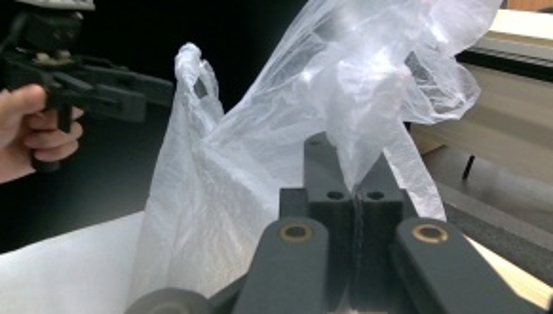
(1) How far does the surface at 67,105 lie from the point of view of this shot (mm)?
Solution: About 371 mm.
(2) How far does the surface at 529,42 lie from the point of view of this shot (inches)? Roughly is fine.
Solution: It's about 50 in away.
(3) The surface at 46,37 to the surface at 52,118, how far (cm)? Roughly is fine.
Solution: Somewhere around 7 cm.
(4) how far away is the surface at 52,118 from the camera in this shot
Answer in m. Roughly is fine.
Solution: 0.39 m from the camera.
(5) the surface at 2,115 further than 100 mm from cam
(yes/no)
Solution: yes
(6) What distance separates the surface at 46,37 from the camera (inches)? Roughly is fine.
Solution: Its depth is about 15 in.
